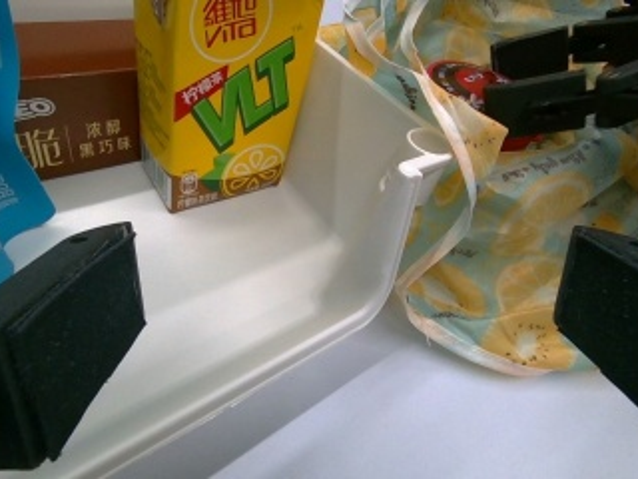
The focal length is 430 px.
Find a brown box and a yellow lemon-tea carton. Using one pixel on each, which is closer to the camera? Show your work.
Brown box: at (78, 102), depth ~ 18.7 cm
Yellow lemon-tea carton: at (222, 48), depth ~ 16.4 cm
Comparison: 16.4 < 18.7
Closer to the camera: yellow lemon-tea carton
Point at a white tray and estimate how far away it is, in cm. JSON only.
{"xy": [270, 264], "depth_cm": 20.5}
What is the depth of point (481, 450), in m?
0.17
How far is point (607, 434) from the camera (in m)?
0.19
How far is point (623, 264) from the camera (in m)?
0.07
